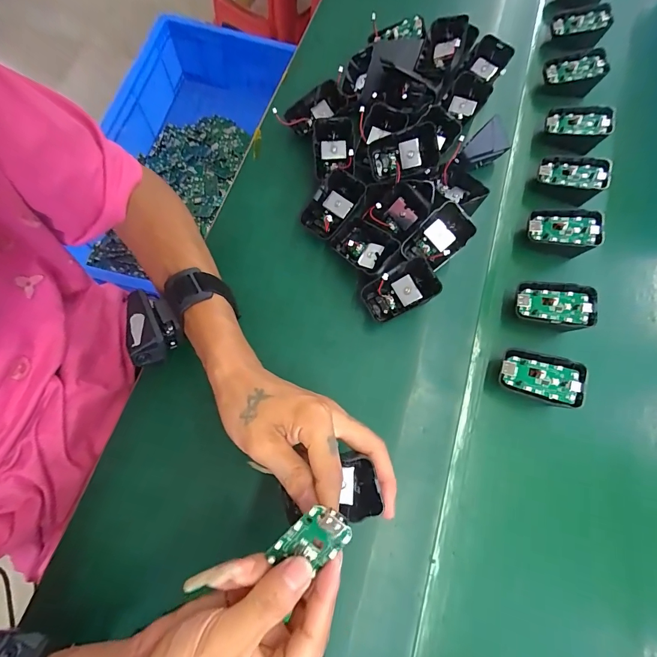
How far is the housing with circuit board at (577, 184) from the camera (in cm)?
41.2
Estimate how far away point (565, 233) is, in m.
0.373
